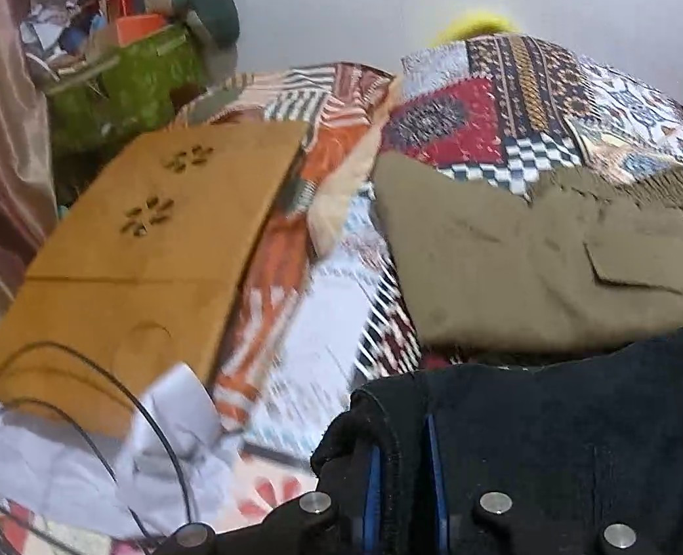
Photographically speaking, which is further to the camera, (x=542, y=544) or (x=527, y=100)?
(x=527, y=100)

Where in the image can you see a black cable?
[103,460]

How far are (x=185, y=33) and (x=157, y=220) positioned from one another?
110.8cm

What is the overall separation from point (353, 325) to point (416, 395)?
11.6 centimetres

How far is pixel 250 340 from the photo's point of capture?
38.2 centimetres

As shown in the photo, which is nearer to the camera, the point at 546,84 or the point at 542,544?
the point at 542,544

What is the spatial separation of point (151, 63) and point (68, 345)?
3.461 feet

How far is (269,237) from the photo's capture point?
47.5cm

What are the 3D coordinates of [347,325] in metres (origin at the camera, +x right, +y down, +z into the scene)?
(0.003, 0.027, 0.234)

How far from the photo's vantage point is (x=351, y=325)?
23.3 centimetres

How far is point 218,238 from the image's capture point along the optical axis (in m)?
0.425

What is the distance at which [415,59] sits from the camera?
0.651 m

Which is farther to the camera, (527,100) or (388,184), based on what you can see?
(527,100)

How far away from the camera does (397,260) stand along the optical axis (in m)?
0.270

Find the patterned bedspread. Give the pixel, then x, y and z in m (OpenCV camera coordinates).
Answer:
[535,118], at (0.225, -0.201, 0.423)

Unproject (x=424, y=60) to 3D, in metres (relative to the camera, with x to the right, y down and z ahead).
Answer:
(0.129, -0.385, 0.627)

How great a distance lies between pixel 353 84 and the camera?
0.782 m

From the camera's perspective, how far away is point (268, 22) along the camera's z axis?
1243 mm

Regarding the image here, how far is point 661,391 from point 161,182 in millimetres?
585
